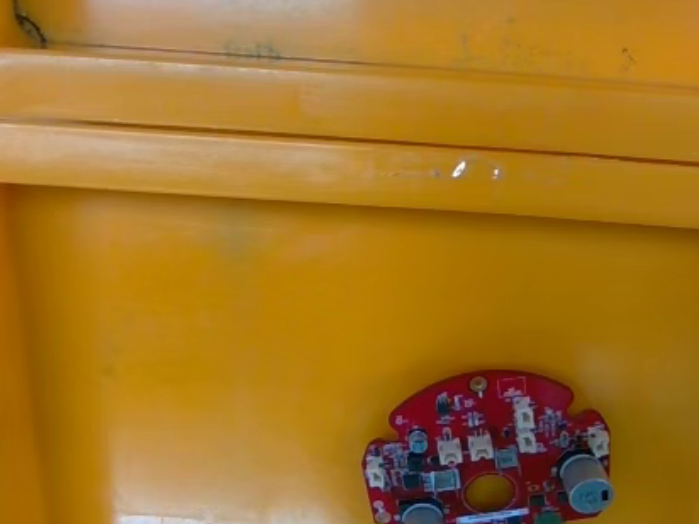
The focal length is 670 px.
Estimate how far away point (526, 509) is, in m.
0.255
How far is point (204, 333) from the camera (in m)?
0.241
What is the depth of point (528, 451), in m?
0.245
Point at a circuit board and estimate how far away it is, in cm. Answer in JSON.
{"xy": [445, 446], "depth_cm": 24.5}
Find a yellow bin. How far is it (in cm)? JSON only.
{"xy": [255, 141], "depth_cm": 15.8}
